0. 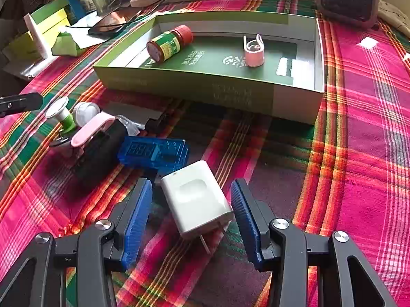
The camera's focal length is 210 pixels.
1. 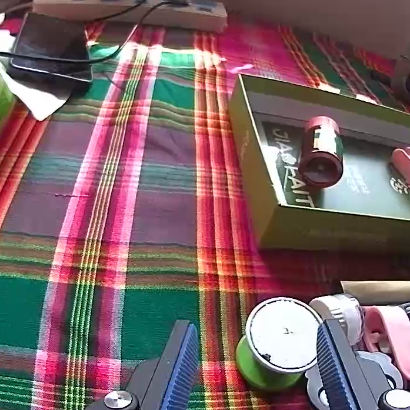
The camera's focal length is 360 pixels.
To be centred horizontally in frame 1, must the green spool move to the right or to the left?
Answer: left
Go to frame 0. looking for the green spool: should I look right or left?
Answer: left
